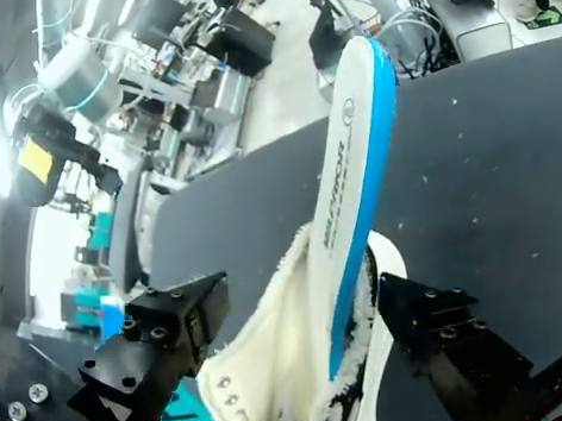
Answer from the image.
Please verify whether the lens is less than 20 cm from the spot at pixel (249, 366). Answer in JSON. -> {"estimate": true}
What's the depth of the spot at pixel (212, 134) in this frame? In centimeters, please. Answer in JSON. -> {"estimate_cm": 215.3}
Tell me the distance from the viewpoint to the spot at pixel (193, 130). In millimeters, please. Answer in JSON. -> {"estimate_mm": 2143}
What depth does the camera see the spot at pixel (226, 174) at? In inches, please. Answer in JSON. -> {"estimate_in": 14.3}
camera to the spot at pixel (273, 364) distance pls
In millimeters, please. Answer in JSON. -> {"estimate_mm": 132}
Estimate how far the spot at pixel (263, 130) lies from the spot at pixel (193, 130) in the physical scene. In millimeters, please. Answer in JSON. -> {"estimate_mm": 822}
